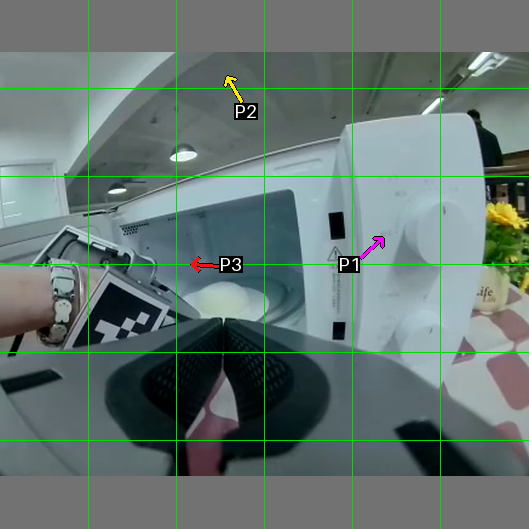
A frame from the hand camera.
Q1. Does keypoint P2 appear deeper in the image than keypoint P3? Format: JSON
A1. {"value": true}

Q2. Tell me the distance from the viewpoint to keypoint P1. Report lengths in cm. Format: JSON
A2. {"value_cm": 11.2}

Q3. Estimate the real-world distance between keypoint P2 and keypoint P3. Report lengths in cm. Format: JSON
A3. {"value_cm": 322.9}

